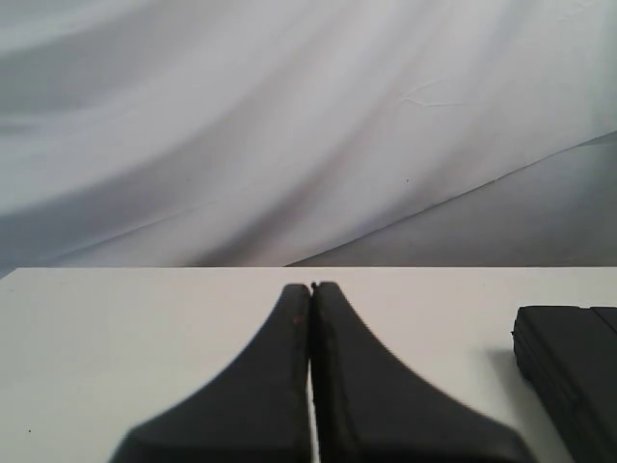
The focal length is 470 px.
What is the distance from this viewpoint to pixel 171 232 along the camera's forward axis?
3.127 feet

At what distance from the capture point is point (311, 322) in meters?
0.098

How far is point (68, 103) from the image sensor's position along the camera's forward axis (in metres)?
0.874

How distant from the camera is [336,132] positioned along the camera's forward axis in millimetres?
902

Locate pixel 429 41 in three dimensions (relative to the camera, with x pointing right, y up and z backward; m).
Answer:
(0.222, 0.305, -0.866)

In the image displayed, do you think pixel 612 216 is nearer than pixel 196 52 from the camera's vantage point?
No

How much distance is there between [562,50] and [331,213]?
1.725 feet

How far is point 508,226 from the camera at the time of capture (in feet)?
3.243

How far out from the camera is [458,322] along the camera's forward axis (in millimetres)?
562

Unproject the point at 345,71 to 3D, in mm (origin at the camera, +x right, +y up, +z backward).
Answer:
(71, 253, -869)

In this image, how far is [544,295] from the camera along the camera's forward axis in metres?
0.622

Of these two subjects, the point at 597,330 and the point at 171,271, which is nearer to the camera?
the point at 597,330

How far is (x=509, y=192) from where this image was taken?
0.965 m

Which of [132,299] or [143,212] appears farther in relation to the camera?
[143,212]

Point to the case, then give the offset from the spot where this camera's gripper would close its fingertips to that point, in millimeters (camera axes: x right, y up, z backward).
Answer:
(574, 370), offset (211, -96, -262)

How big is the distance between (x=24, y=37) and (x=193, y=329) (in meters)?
0.636

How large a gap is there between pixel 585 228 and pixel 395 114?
0.474 m

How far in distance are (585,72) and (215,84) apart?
2.274 ft
